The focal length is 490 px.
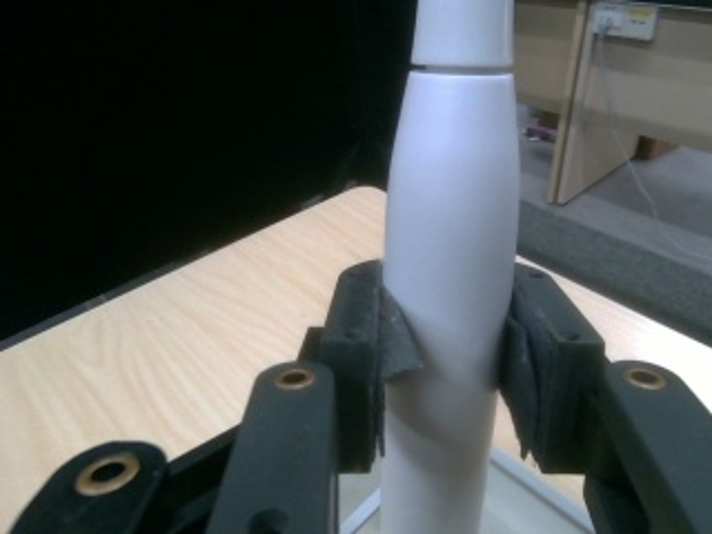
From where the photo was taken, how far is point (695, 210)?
1876 millimetres

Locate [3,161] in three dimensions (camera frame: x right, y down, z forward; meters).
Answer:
(-0.396, -0.119, 0.576)

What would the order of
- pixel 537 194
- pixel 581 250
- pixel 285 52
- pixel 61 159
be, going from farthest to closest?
pixel 537 194 > pixel 581 250 > pixel 285 52 > pixel 61 159

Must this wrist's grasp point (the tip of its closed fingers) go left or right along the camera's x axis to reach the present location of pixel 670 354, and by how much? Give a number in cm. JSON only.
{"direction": "right", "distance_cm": 23.5}

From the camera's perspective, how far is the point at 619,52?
154.2 cm

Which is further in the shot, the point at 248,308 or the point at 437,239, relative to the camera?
the point at 248,308

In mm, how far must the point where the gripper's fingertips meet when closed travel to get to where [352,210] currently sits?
481

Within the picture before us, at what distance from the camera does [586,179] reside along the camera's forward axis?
2.031 m

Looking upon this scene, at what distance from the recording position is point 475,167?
0.256ft

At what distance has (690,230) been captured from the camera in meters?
1.773

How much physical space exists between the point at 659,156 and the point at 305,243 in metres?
2.382

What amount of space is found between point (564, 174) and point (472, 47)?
2052mm

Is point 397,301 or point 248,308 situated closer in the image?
point 397,301

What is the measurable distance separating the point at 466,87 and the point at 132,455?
7.1 centimetres

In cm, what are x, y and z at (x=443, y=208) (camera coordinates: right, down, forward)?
(1.5, -1.0, 8.0)

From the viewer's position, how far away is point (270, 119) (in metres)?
0.775

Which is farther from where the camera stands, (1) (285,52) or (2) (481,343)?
(1) (285,52)

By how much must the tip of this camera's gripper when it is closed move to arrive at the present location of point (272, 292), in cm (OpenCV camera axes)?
(-9.7, 1.8, 36.0)

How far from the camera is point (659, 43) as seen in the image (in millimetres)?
1441

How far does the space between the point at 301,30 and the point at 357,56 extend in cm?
11.6

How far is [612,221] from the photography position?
1.865 m

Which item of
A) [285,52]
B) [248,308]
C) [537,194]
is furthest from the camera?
[537,194]

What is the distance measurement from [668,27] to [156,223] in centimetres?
157.5

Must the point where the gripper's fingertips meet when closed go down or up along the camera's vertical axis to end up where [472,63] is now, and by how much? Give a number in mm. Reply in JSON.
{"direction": "up", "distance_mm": 39}

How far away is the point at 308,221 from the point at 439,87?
0.500 m

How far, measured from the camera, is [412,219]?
3.28 inches

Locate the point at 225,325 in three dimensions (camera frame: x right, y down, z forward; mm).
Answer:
(-114, 52, 437)
